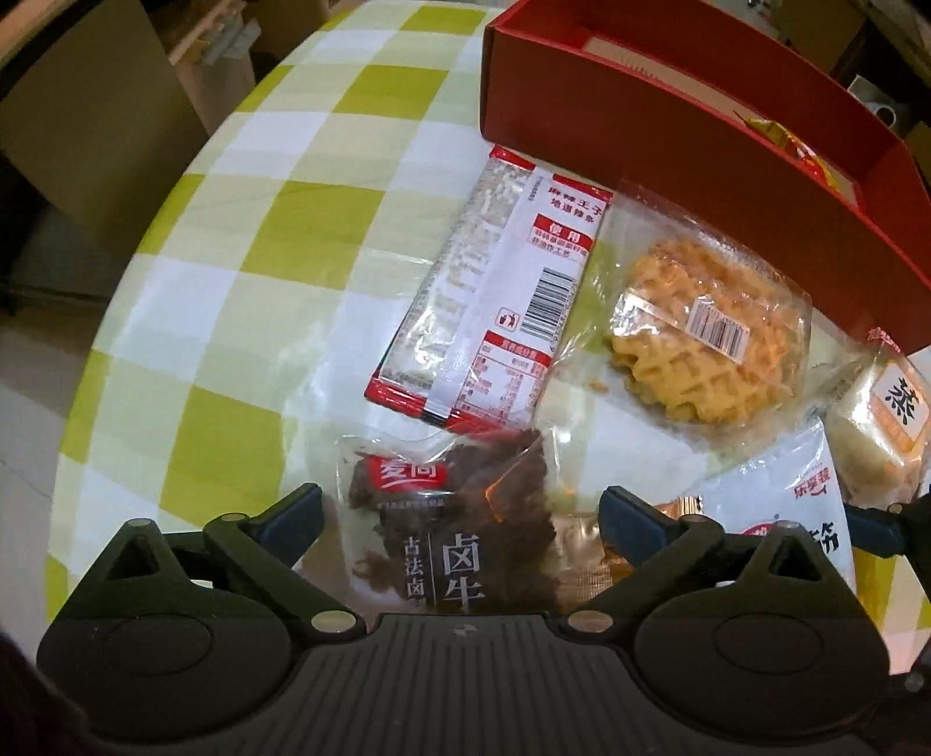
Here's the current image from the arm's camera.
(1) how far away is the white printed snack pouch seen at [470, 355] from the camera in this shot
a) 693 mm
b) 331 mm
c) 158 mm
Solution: c
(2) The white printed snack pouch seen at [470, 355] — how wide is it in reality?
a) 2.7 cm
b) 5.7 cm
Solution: b
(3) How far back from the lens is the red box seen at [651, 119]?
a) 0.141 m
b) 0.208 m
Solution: a
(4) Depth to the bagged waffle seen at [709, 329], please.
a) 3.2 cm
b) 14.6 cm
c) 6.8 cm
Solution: b
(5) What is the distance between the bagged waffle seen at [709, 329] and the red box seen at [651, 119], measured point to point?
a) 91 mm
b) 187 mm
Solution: a
